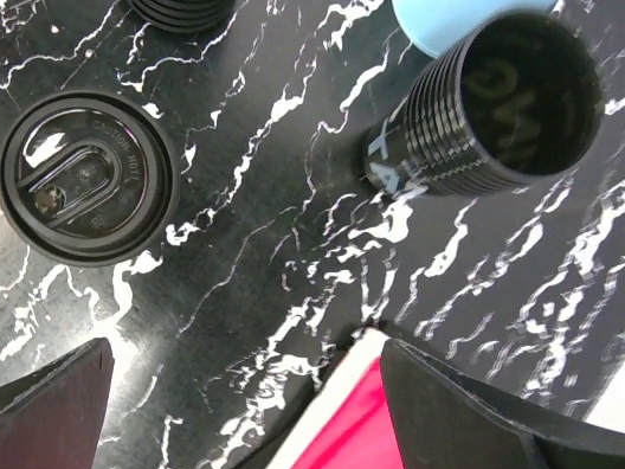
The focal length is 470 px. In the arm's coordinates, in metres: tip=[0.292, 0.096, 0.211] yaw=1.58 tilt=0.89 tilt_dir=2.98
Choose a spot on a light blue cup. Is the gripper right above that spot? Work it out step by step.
Light blue cup: at (433, 24)
Where the gripper would land: (194, 317)
Offset right in the image ≈ 0.177 m
Offset up in the image ≈ 0.219 m
Image right, in the arm's axes = (cos(yaw), sin(yaw)) = (cos(1.58), sin(1.58)) = (-0.009, 1.000)
Image up, in the arm's axes = (-sin(yaw), cos(yaw)) = (-1.000, -0.009)
Move = offset right × image right + offset up × image up = 0.177 × (-0.009, 1.000) + 0.219 × (-1.000, -0.009) = (-0.221, 0.175) m
Target = tip + move = (0.292, 0.096) + (-0.221, 0.175) = (0.071, 0.271) m
Length of the move = √((-0.221)² + 0.175²) = 0.282 m
Lined up (within 0.02 m)? 0.282 ≥ 0.02, so no
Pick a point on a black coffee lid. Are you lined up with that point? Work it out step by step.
Black coffee lid: at (87, 172)
Where the gripper would land: (194, 317)
Offset right in the image ≈ -0.060 m
Offset up in the image ≈ 0.077 m
Image right, in the arm's axes = (cos(yaw), sin(yaw)) = (cos(1.58), sin(1.58)) = (-0.009, 1.000)
Image up, in the arm's axes = (-sin(yaw), cos(yaw)) = (-1.000, -0.009)
Move = offset right × image right + offset up × image up = -0.060 × (-0.009, 1.000) + 0.077 × (-1.000, -0.009) = (-0.076, -0.061) m
Target = tip + move = (0.292, 0.096) + (-0.076, -0.061) = (0.216, 0.035) m
Length of the move = √((-0.076)² + (-0.061)²) = 0.097 m
Lined up (within 0.02 m)? 0.097 ≥ 0.02, so no
